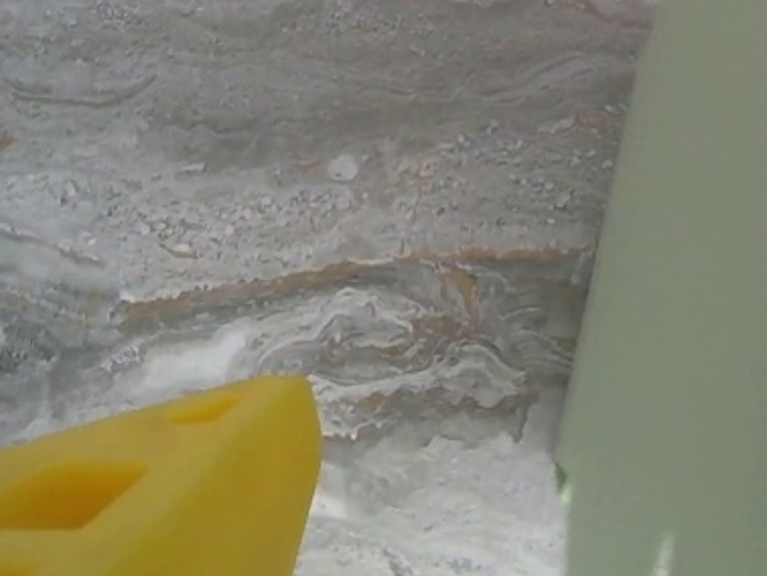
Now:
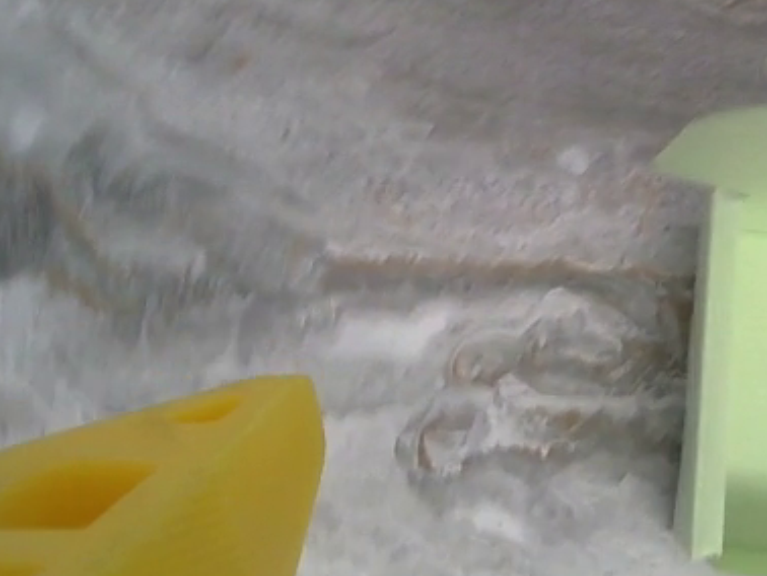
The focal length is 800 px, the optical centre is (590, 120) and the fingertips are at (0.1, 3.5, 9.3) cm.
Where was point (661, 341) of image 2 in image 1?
[449, 315]
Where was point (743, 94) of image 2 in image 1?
[498, 71]
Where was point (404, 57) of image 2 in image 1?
[166, 104]
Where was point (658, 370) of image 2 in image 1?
[449, 340]
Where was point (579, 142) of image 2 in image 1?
[346, 150]
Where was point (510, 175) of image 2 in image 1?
[284, 194]
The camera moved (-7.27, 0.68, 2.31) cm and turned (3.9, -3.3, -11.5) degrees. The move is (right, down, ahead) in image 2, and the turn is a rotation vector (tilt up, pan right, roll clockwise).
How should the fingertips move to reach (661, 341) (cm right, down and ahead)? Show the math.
Match in image 1: (449, 315)
Lens distortion: small
Corrected for the turn = (449, 315) rotated by (-3.9, 3.3, 11.5) degrees = (452, 343)
Disparity in x = 452 − 661 = -209 px
Pixels from centre = 452 − 590 = -138 px
Depth = (focal length × move right − pixels from centre × move ahead) / disparity = (800 × (-7.27) − (-138) × 2.31) / (-209) = (-5816 − (-318.78)) / (-209) = -5497.22 / (-209) = 26.3 cm
Right of the camera = (x − centre x) × depth / focal length = (661 − 590) × 26.3 / 800 = 2.3 cm
Down from the camera = (y − centre y) × depth / focal length = (341 − 120) × 26.3 / 800 = 7.3 cm
Offset = (right, down, depth) − fingertips = (2.3, 7.3, 26.3) − (0.1, 3.5, 9.3) = (2.2, 3.8, 17.0) cm
If I closed now, would that point be between the fingertips? no
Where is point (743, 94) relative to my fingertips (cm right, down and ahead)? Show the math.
Match in image 1: (498, 71)
Lens distortion: small
Corrected for the turn = (498, 71) rotated by (-3.9, 3.3, 11.5) degrees = (550, 113)
Disparity in x = 550 − 743 = -193 px
Pixels from centre = 550 − 590 = -40 px
Depth = (focal length × move right − pixels from centre × move ahead) / disparity = (800 × (-7.27) − (-40) × 2.31) / (-193) = (-5816 − (-92.4)) / (-193) = -5723.6 / (-193) = 29.7 cm
Right of the camera = (x − centre x) × depth / focal length = (743 − 590) × 29.7 / 800 = 5.7 cm
Down from the camera = (y − centre y) × depth / focal length = (94 − 120) × 29.7 / 800 = -1.0 cm
Offset = (right, down, depth) − fingertips = (5.7, -1.0, 29.7) − (0.1, 3.5, 9.3) = (5.6, -4.5, 20.4) cm
If I closed now, would that point be between the fingertips? no
